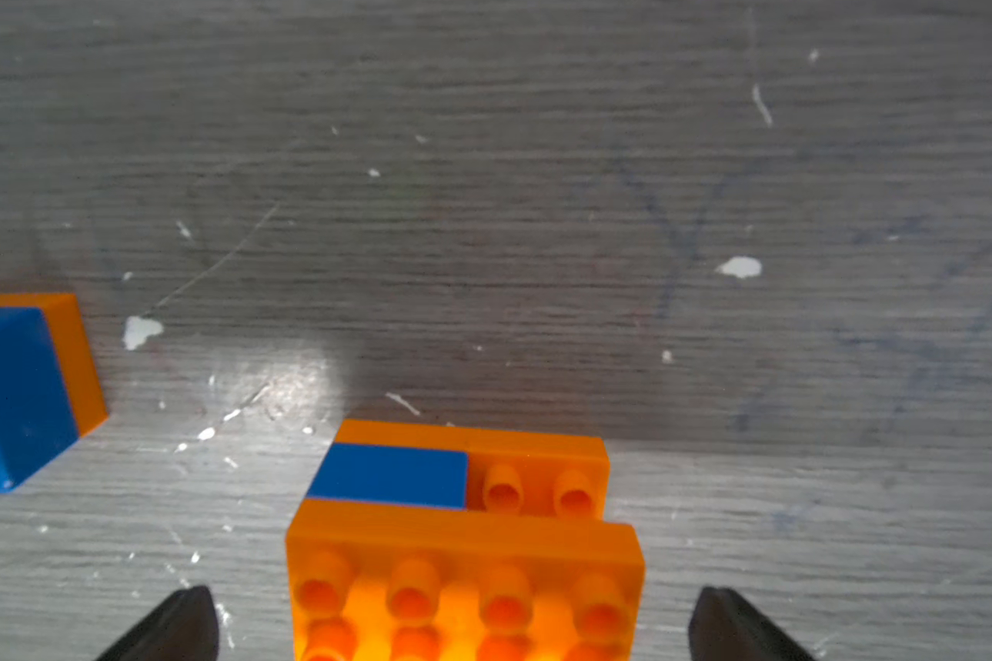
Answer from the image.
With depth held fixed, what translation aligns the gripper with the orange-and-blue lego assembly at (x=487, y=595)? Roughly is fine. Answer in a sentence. The end effector points straight at the orange-and-blue lego assembly at (x=487, y=595) after shifting 2 mm right and 13 mm up.
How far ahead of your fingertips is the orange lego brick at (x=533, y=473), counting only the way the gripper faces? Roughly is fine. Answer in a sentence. The gripper's remaining advance to be level with the orange lego brick at (x=533, y=473) is 21 mm.
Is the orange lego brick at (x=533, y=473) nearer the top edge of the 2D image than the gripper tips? Yes.
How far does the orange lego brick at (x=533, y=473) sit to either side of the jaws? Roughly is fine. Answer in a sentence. The TCP must translate sideways to align with the orange lego brick at (x=533, y=473), by 12 mm right.
